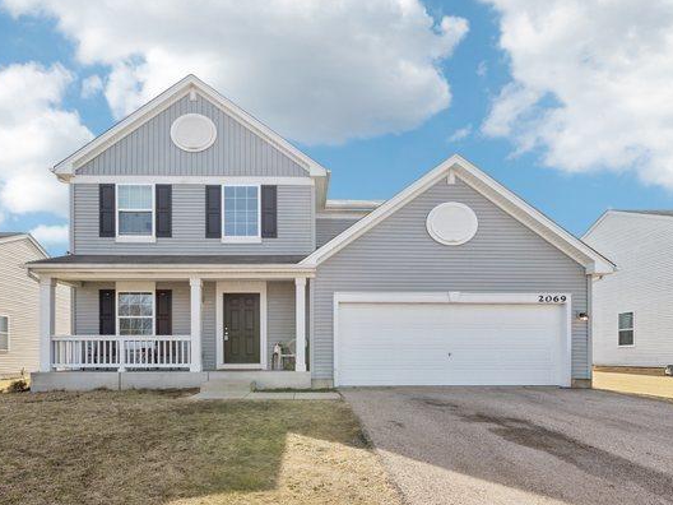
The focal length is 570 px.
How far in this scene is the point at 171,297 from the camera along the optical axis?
1504cm

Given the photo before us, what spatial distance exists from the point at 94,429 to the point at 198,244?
23.2 ft

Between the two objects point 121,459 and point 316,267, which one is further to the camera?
point 316,267

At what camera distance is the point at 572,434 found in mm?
8704

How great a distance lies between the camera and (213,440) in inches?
305

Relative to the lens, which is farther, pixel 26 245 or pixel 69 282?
pixel 26 245

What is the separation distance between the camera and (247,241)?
15179 millimetres

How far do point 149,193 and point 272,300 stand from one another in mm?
4367

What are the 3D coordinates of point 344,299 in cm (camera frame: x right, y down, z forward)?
(19, 113, 1390)

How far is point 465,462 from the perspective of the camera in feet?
22.6

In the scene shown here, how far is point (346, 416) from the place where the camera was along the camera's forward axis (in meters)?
9.58

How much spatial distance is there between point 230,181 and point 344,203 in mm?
5366

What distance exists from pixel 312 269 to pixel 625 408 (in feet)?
23.2

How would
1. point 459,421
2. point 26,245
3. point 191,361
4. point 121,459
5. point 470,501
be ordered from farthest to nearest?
point 26,245 > point 191,361 > point 459,421 > point 121,459 > point 470,501

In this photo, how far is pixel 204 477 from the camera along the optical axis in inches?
241

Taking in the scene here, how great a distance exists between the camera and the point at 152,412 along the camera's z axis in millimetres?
9978

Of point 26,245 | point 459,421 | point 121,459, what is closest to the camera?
point 121,459

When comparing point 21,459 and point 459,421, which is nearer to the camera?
point 21,459

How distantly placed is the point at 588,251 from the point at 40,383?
13560 millimetres

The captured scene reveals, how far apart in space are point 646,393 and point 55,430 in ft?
43.5

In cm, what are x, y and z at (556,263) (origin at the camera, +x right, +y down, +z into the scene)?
(547, 27, 1448)

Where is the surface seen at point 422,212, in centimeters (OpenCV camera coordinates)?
(213, -100, 1427)

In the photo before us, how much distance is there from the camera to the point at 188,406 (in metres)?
10.7
